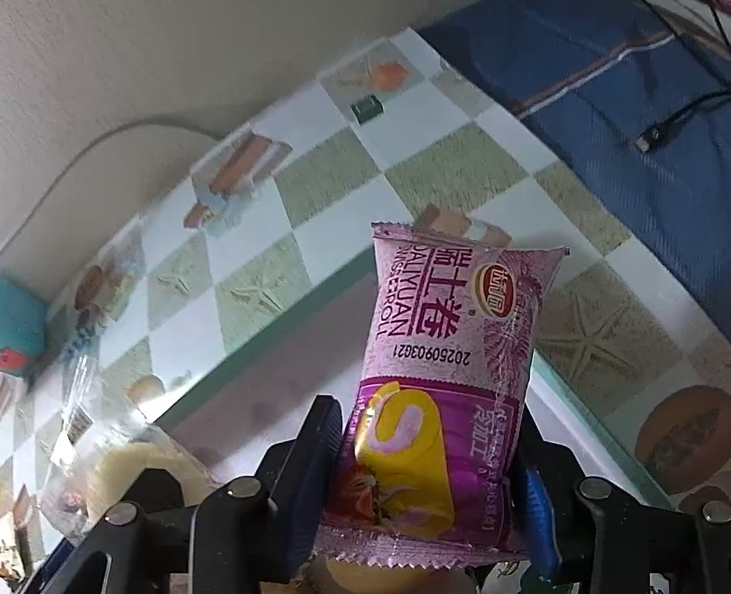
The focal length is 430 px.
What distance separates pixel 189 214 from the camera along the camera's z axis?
322 millimetres

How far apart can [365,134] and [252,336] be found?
162mm

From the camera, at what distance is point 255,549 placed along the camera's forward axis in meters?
0.068

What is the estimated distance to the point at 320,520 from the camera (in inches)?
3.91

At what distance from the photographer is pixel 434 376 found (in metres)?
0.099

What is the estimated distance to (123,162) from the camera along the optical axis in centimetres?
33.2

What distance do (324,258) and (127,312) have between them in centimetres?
18.6

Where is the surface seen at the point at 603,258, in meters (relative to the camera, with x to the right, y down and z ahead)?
(0.111, -0.018, 0.178)

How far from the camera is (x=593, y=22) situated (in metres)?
0.258

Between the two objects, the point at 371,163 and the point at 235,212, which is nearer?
the point at 371,163

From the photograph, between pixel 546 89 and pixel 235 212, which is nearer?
pixel 546 89

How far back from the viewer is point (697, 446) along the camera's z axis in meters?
0.124

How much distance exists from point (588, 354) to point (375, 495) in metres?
0.116

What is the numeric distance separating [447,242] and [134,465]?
0.434ft

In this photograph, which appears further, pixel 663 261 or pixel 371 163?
pixel 371 163

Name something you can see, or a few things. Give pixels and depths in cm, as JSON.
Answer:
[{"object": "pink Swiss roll packet", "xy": [448, 361], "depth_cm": 10.0}]

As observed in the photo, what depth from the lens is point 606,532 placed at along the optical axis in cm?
5.8

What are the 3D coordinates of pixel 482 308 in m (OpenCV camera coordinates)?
(0.030, 0.003, 0.107)
